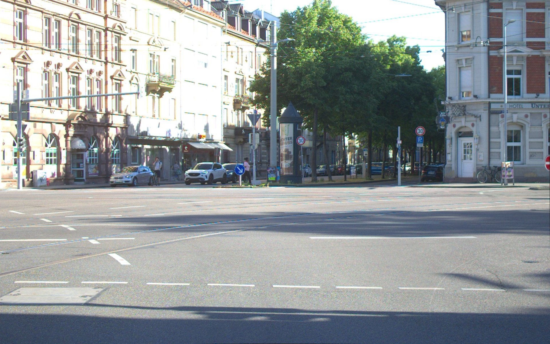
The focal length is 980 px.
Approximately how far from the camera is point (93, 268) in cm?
1231

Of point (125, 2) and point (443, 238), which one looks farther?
point (125, 2)

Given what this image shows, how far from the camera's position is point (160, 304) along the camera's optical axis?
31.2 feet

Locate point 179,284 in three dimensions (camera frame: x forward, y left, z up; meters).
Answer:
(10.92, 1.04, -1.28)

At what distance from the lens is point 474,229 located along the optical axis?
19.1 meters

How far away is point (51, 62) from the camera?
212 ft

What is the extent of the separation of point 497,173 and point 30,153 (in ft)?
90.2

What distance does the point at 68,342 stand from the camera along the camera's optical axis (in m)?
7.72

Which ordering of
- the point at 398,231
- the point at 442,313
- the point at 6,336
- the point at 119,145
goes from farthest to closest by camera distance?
the point at 119,145
the point at 398,231
the point at 442,313
the point at 6,336

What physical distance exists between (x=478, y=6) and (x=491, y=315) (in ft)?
168

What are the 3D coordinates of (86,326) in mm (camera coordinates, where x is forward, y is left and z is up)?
(8263, 1574, -1322)

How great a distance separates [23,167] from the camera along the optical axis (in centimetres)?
6109

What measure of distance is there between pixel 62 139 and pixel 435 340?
6068 centimetres

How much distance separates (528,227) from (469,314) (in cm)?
1072

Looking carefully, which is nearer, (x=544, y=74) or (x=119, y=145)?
(x=544, y=74)

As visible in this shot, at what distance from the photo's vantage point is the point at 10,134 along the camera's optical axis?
2337 inches

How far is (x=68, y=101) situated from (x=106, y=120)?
16.2 ft

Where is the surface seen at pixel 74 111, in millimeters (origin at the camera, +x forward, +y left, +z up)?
(67622, 13685, 3933)

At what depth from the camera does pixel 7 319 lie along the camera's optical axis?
8505 millimetres

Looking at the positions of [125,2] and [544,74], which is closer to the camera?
[544,74]

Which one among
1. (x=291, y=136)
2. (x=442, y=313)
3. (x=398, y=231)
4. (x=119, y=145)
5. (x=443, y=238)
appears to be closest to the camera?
(x=442, y=313)

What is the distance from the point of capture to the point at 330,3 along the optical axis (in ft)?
231

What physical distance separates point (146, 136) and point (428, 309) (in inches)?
2669
